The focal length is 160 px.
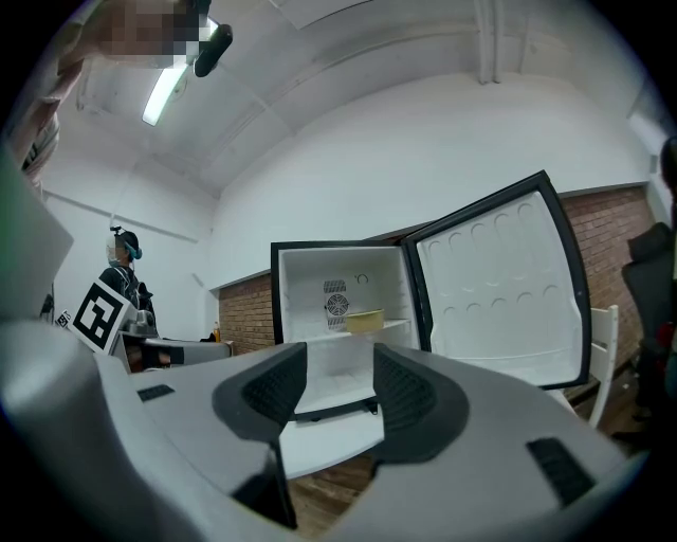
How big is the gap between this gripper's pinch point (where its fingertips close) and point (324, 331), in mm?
503

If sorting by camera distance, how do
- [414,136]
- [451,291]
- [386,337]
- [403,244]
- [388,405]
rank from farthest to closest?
[414,136] > [386,337] > [403,244] > [451,291] > [388,405]

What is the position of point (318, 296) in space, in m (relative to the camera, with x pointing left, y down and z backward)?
(0.079, 0.112, -0.604)

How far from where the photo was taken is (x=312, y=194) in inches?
48.35

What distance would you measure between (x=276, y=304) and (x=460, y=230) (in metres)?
0.49

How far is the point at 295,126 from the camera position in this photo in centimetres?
149.5

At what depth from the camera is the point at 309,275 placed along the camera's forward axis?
0.61 m

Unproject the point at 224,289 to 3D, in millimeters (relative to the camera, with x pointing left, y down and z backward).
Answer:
(1482, 281, -1794)

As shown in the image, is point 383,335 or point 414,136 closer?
point 383,335

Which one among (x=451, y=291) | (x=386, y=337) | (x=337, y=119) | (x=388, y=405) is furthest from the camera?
(x=337, y=119)

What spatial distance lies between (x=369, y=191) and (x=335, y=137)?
2.544ft

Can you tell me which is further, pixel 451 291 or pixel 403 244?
pixel 403 244

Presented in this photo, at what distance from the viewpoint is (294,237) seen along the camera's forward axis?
1.24 m

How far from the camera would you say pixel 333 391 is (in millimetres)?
393

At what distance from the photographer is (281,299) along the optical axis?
374 mm

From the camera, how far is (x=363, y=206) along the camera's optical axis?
101.2 centimetres

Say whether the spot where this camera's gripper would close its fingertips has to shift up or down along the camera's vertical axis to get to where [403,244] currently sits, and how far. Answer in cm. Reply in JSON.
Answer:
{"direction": "up", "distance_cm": 12.8}

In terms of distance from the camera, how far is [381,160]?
1.00m

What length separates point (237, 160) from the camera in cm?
176.5

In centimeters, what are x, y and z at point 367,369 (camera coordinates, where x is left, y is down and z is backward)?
(-10.2, 37.2, -51.9)

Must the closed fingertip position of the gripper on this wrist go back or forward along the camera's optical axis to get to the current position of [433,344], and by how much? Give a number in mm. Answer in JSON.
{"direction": "forward", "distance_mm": 253}

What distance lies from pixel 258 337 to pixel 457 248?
1667mm

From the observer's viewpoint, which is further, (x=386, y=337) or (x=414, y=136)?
(x=414, y=136)

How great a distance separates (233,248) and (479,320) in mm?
2100

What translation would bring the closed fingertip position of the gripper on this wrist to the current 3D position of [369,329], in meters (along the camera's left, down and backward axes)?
(-0.085, 0.107, -0.286)

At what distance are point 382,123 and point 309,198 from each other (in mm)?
912

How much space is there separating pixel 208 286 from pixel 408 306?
8.016 ft
